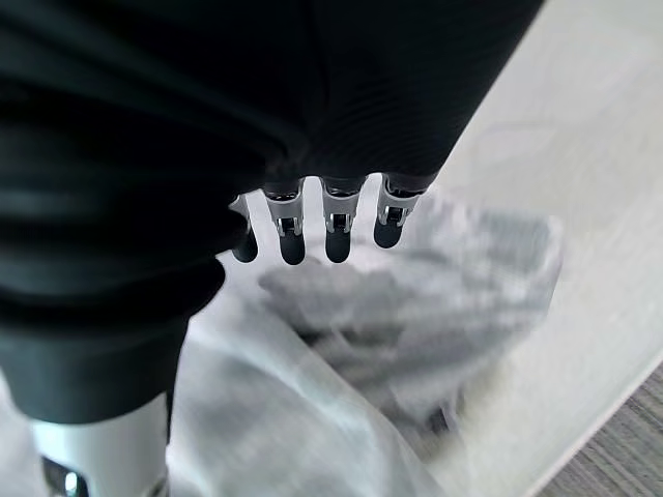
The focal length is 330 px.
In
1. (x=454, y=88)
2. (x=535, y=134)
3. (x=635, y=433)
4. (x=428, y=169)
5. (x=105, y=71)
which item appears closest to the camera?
(x=105, y=71)

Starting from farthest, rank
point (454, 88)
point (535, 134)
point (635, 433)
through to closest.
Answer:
point (535, 134) → point (635, 433) → point (454, 88)

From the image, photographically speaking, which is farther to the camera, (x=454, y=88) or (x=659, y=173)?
(x=659, y=173)

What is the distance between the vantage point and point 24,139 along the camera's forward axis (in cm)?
4.1

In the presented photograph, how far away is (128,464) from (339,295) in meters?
0.141

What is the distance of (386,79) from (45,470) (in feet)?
0.332

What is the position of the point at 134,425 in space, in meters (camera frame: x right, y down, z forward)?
(-0.036, 0.032, 0.065)

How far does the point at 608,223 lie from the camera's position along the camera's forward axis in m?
0.206

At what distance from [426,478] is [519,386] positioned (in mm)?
76

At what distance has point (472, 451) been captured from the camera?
7.18 inches

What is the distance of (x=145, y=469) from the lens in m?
0.069

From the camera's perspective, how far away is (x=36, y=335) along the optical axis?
52 mm

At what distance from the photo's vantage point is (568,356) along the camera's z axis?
0.621 ft

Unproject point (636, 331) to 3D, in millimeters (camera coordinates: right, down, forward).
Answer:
(181, 38, 183)

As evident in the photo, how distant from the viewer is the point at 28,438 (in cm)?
25.6

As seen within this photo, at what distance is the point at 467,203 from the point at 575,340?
10.4cm

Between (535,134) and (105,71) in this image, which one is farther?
(535,134)

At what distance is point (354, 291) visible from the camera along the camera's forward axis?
0.195m

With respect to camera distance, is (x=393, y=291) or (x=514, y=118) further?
(x=514, y=118)

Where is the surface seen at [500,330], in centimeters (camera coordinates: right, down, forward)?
(11.1, 4.0, 19.8)

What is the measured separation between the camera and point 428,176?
0.361 ft

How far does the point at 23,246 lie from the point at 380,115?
71mm

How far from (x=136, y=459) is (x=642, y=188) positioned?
0.299 meters
